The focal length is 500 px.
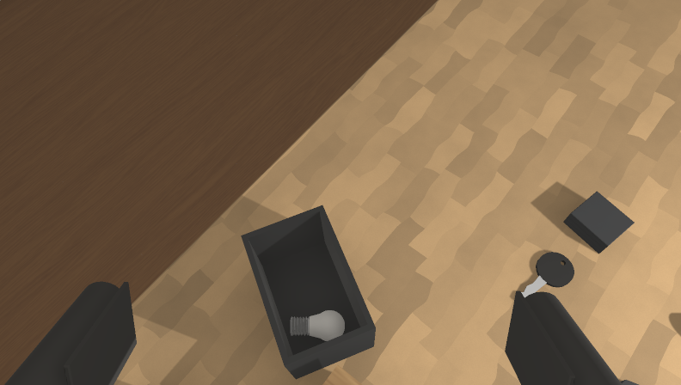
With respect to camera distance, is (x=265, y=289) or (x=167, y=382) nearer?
(x=265, y=289)

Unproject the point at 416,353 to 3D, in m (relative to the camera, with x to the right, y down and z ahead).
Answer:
(0.056, 0.119, 0.372)

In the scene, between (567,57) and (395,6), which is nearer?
(567,57)

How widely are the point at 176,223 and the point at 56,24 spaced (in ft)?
2.609

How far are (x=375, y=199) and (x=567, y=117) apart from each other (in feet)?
0.644

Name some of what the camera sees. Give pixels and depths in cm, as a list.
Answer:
- bulb (319, 325): 36.2 cm
- bin (308, 289): 39.5 cm
- key (551, 272): 39.3 cm
- block (598, 222): 39.6 cm

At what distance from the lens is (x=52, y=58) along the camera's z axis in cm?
139.4

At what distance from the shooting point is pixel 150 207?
1.161 m

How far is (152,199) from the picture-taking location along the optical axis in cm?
117.1

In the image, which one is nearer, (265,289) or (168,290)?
(265,289)

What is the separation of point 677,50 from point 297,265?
425 millimetres

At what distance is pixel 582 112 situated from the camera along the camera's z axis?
1.531 ft

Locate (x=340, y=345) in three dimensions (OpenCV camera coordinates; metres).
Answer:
(0.000, 0.098, 0.323)

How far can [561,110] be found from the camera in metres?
0.468

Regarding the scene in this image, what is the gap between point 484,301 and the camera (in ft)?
1.274

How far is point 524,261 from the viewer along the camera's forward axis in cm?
40.2

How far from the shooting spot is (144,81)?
1.342 meters

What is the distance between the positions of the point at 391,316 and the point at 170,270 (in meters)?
0.183
